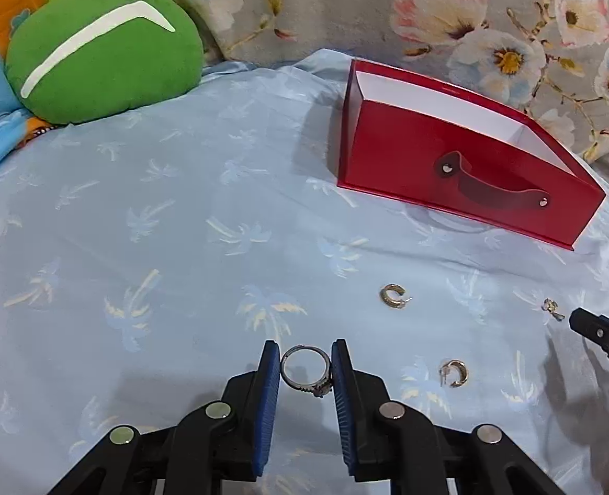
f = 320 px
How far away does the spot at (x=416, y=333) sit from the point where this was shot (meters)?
Looks like 0.194 meters.

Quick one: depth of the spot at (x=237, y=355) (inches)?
That's 6.6 inches.

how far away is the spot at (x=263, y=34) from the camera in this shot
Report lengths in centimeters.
51.6 centimeters from the camera.

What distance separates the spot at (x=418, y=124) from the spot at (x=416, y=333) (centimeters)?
Best guess: 18.0 centimeters.

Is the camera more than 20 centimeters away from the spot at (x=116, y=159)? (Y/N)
Y.

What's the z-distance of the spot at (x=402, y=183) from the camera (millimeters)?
The spot at (x=402, y=183) sits about 303 millimeters away.

